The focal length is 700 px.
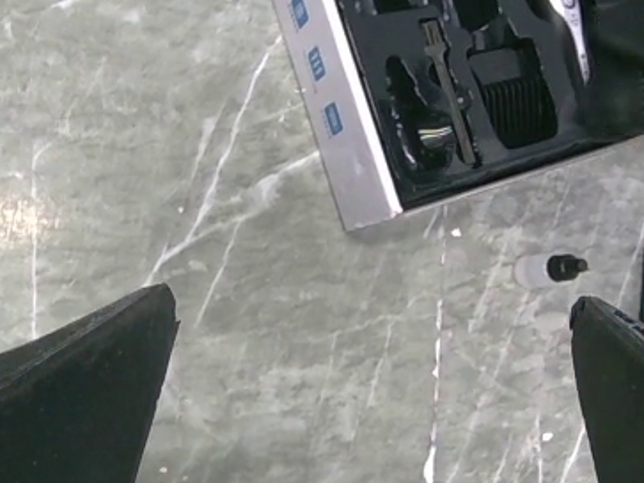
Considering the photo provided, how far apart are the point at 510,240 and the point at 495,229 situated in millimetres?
13

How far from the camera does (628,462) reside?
108 mm

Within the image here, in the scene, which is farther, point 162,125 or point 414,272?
point 414,272

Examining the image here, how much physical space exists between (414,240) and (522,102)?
102 millimetres

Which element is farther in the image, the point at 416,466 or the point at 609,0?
the point at 416,466

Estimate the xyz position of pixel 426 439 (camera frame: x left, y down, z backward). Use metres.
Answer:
(-0.061, 0.113, -0.397)

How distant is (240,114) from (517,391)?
0.23 m

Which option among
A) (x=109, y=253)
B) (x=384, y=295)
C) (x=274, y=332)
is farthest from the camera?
(x=384, y=295)

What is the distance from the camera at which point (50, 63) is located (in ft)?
1.13

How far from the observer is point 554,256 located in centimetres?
40.5

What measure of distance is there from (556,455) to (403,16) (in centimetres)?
28.4

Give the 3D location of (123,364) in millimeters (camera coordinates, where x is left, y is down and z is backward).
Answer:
(35, 22, -128)

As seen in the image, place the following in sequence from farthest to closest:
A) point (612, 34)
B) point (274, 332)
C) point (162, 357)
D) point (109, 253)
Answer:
point (274, 332) → point (109, 253) → point (612, 34) → point (162, 357)

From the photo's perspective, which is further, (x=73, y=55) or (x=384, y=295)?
(x=384, y=295)

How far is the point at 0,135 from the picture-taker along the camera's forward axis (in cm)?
33.2

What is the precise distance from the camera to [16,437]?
0.312ft

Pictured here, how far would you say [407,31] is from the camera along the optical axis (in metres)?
0.36

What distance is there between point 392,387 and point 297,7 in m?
0.21

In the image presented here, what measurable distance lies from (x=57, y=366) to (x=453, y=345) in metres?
0.33

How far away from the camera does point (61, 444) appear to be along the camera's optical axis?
107mm

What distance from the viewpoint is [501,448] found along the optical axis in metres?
0.42

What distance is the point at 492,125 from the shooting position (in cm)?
37.8

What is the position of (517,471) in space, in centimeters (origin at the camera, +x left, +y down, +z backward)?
(-12.0, 14.1, -41.8)
